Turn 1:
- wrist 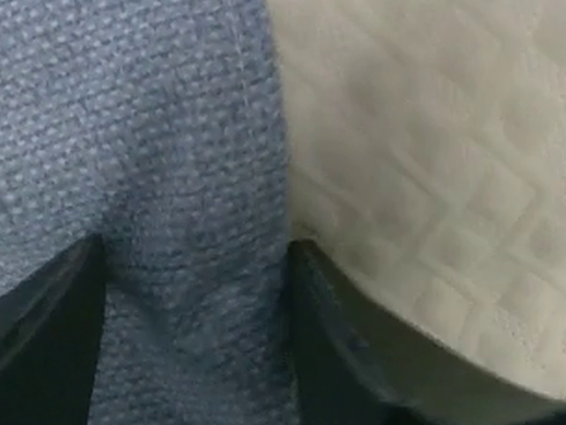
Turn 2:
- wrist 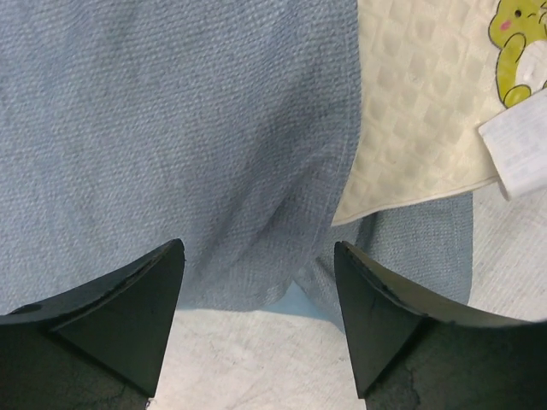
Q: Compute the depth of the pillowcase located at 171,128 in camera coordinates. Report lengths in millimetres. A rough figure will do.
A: roughly 172 mm
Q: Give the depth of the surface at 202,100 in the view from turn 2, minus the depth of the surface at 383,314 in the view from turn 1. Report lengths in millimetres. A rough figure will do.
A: 65 mm
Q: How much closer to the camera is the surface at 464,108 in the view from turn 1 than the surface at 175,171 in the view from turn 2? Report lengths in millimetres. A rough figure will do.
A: 26 mm
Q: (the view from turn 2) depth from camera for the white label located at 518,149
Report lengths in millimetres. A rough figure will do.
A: roughly 163 mm
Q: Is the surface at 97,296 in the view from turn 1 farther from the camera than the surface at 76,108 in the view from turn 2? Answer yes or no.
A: no
